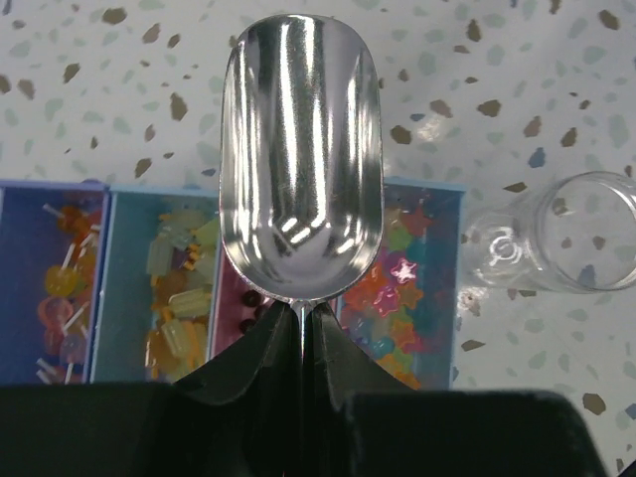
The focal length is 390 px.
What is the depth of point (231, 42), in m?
0.330
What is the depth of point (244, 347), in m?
0.096
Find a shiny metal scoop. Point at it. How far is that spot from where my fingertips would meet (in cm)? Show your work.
Where the fingertips would meet: at (302, 305), depth: about 14.8 cm
Shiny metal scoop: at (301, 206), depth: about 12.9 cm
Ahead = object depth - fingertip depth = 12.9 - 14.8 = -1.9 cm
Right of the fingertips: about 0.1 cm
Down from the fingertips: about -3.6 cm
Distance = sqrt(ahead^2 + right^2 + down^2) = sqrt((-1.9)^2 + 0.1^2 + (-3.6)^2) = 4.1 cm
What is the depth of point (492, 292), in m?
0.306
